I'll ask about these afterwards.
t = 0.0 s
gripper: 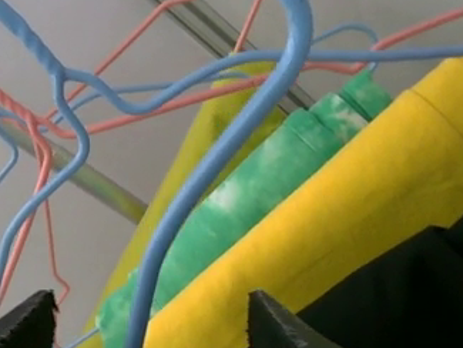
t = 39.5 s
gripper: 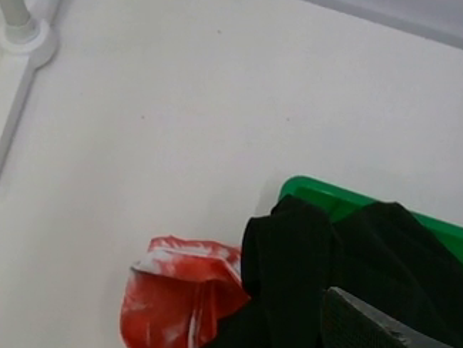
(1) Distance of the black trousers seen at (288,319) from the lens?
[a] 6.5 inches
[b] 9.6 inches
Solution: b
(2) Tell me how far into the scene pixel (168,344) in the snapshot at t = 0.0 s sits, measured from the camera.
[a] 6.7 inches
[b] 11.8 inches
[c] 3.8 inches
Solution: b
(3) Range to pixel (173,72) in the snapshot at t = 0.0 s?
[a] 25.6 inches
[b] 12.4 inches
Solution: a
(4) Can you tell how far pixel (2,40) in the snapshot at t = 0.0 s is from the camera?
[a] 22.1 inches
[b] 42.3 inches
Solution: a
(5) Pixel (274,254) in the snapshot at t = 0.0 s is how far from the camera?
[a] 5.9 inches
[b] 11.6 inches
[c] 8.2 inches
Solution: b
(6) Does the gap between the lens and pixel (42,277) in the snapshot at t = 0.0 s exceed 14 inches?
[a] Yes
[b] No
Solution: a
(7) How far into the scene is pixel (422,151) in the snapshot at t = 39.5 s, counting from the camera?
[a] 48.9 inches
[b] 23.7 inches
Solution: b
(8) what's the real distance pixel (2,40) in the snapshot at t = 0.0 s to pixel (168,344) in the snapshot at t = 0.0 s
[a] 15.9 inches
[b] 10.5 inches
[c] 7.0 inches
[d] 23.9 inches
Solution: a
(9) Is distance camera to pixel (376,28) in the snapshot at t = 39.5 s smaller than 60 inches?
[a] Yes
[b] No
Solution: a
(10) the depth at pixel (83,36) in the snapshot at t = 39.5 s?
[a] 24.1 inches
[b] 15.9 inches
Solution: a
